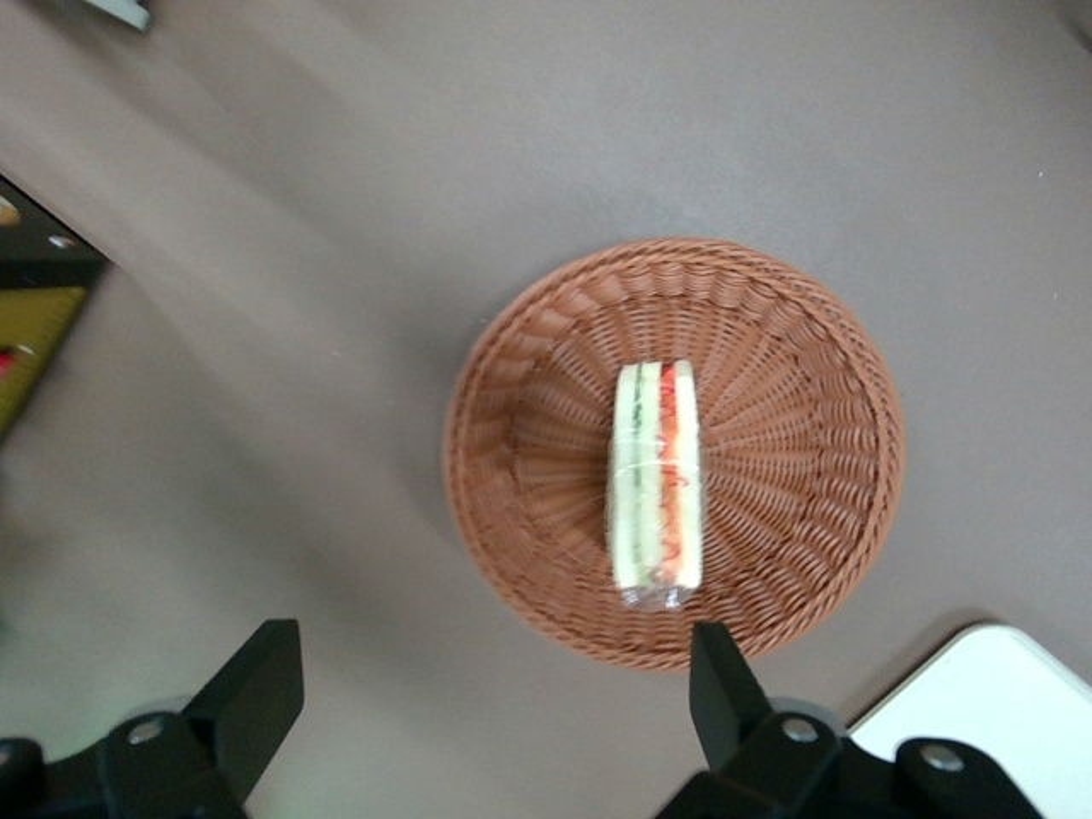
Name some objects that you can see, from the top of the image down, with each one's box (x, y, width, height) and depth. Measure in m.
black and yellow box: [0, 177, 107, 263]; 0.432 m
brown wicker basket: [445, 239, 458, 430]; 0.452 m
wrapped sandwich: [607, 362, 96, 249]; 0.388 m
white rectangular object: [850, 624, 242, 195]; 0.498 m

